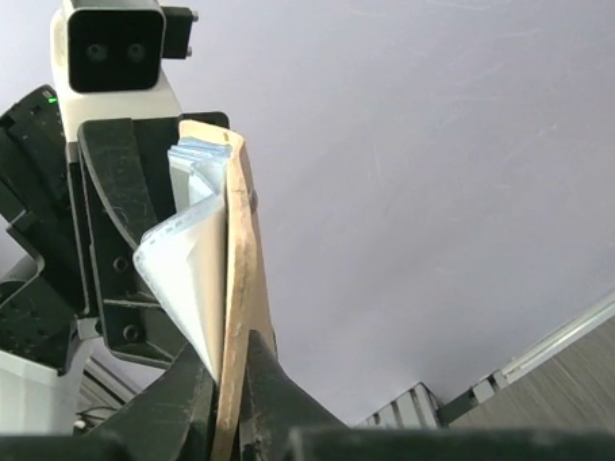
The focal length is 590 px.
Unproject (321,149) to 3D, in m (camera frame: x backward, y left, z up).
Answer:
(-0.662, -0.013, 0.089)

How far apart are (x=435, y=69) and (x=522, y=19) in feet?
0.30

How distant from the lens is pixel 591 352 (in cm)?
61.9

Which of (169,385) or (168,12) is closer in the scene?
(169,385)

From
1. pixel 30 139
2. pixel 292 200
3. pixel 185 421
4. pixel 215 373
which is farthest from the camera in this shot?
pixel 292 200

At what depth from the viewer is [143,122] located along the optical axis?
0.25 m

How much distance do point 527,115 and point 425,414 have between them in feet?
1.19

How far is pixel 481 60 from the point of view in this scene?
637 millimetres

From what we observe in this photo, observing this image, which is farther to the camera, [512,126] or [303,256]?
[303,256]

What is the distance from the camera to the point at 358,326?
74.4cm

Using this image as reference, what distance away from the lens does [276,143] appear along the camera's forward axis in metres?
0.66

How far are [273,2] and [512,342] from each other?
495mm

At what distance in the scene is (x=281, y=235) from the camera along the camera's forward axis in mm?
697

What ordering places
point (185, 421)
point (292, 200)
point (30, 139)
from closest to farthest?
point (185, 421) < point (30, 139) < point (292, 200)

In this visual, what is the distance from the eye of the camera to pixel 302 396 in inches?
3.79

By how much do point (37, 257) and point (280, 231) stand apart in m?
0.39

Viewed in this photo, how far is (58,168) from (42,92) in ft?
0.14

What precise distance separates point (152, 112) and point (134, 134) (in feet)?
0.07

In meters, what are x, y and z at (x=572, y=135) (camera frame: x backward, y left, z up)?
(-0.668, -0.279, 0.099)

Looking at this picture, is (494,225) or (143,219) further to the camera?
(494,225)

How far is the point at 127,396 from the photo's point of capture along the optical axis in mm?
740

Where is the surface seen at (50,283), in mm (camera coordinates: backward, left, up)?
(-329, 152, -31)

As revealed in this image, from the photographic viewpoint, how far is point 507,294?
733mm
